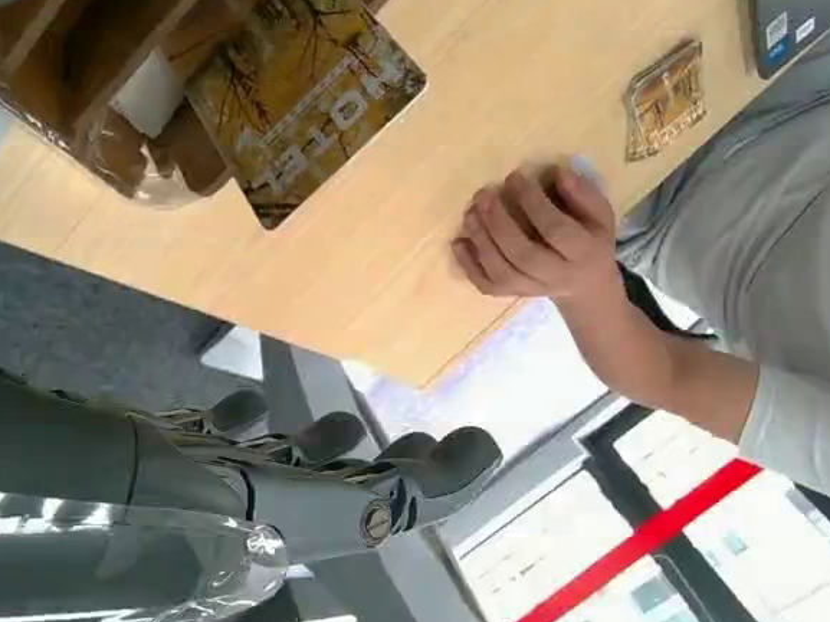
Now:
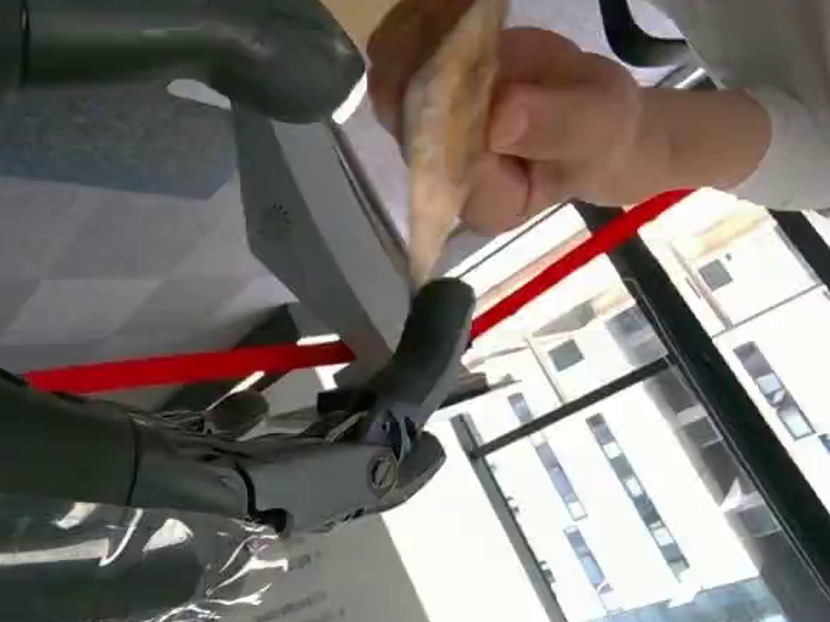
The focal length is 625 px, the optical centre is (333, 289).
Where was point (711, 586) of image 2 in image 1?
out of view
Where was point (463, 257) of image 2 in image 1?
[477, 527]
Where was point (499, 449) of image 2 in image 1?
out of view
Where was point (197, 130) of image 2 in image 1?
[221, 398]
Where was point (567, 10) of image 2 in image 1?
hidden
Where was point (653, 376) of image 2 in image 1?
out of view
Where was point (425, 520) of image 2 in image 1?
out of view
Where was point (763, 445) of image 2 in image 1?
out of view
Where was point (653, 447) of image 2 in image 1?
out of view
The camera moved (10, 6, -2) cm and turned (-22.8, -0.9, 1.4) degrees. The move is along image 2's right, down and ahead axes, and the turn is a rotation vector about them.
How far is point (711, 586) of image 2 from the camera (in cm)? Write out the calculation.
Same point in image 1: out of view, so can't triangulate
Depth by eye ≈ 306.7 cm
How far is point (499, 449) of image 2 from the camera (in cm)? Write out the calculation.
Same point in image 1: out of view, so can't triangulate
Depth by eye ≈ 380.1 cm
